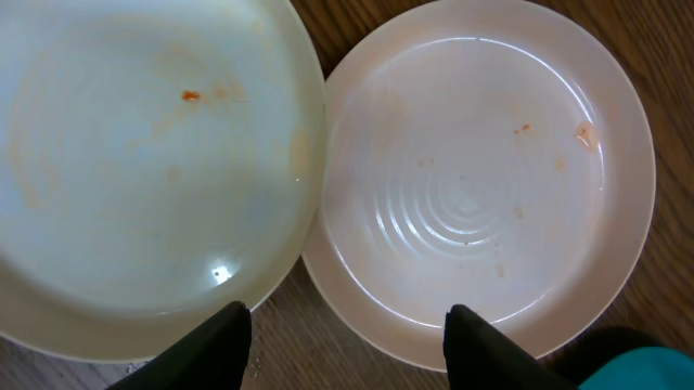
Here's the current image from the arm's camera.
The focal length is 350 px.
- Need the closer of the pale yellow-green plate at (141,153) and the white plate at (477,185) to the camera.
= pale yellow-green plate
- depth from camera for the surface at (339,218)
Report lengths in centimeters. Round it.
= 19
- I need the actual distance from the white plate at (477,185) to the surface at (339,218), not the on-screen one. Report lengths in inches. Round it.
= 3
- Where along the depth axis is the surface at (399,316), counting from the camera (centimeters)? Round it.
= 19
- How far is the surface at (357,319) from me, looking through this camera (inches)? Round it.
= 7
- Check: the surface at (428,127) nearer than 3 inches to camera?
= No
